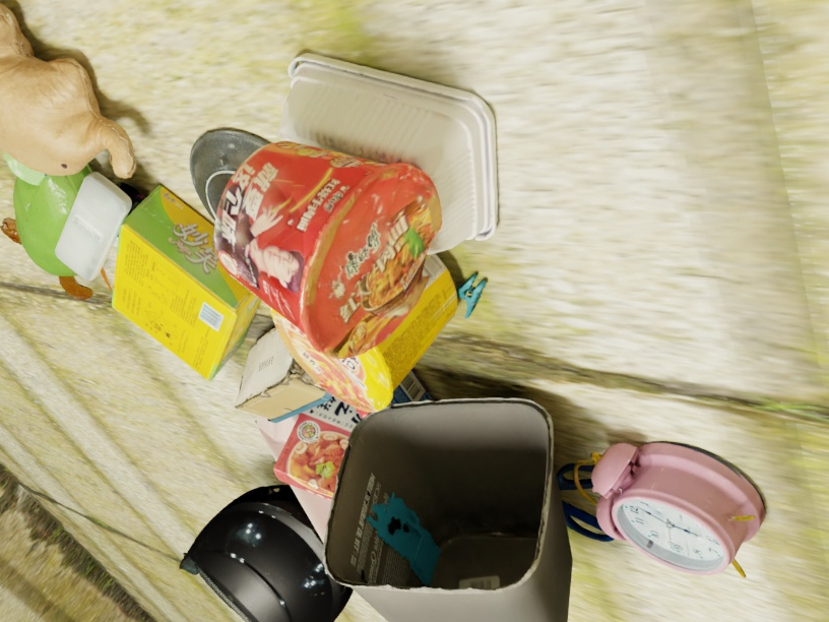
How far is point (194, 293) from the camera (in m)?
1.02
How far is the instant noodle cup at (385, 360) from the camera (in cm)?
79.7
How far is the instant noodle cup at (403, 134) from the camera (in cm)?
70.4
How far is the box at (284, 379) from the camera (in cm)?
102.2
